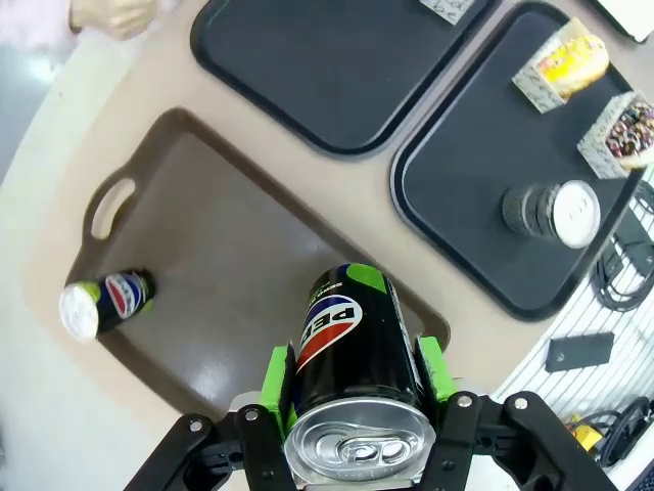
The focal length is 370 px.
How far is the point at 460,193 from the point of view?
1.211 feet

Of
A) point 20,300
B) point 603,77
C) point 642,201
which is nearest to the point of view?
point 603,77

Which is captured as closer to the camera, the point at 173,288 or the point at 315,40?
the point at 315,40

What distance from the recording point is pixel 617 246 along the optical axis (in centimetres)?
50.4

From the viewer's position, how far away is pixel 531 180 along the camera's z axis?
0.36m

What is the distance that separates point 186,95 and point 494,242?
1.228 feet

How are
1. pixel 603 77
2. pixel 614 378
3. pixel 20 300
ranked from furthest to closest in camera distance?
pixel 614 378, pixel 20 300, pixel 603 77

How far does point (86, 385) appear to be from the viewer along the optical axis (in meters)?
0.43

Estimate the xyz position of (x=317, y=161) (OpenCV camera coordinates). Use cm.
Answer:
(-1.0, -9.1, 37.1)

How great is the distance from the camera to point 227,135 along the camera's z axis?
372 mm

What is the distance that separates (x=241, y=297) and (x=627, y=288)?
0.66 metres

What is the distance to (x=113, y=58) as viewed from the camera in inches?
14.31

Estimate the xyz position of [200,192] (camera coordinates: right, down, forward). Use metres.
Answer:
(-0.134, -0.062, 0.377)

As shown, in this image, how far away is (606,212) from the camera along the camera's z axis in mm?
365

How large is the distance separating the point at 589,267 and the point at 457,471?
0.42 meters

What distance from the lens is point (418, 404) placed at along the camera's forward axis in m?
0.10

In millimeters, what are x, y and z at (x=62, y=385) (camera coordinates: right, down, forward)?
(-397, 202, 430)

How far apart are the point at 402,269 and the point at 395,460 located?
0.29m

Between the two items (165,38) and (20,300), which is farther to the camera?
(20,300)

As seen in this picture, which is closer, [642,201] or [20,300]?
[20,300]

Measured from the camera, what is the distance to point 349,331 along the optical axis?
13.0 cm

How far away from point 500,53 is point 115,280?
476mm

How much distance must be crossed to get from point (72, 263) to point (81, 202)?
81mm
